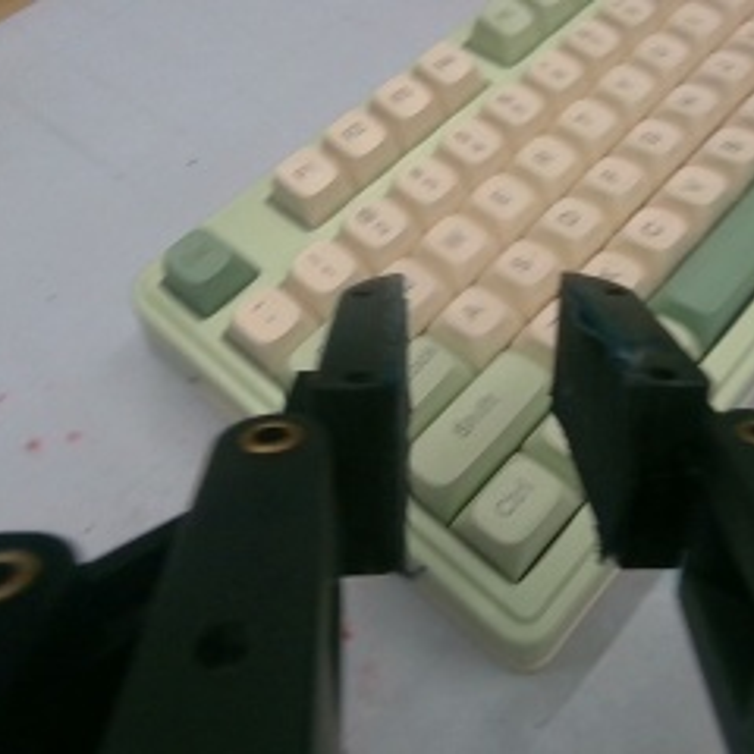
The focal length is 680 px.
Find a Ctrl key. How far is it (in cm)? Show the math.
Location: (208, 274)
Endpoints: (177, 296), (228, 245)
Size in the image = √((228 - 177)² + (296 - 245)²) = 72 px
True size ≈ 1.9 cm
Distance = focal length · true size / size in the image = 680 · 1.9 / 72 = 17.9 cm
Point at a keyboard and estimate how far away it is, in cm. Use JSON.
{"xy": [673, 149], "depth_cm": 18.5}
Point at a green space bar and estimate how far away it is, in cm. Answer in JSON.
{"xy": [717, 281], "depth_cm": 16.2}
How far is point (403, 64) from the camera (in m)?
0.271
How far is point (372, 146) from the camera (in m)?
0.190
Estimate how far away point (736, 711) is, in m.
0.070
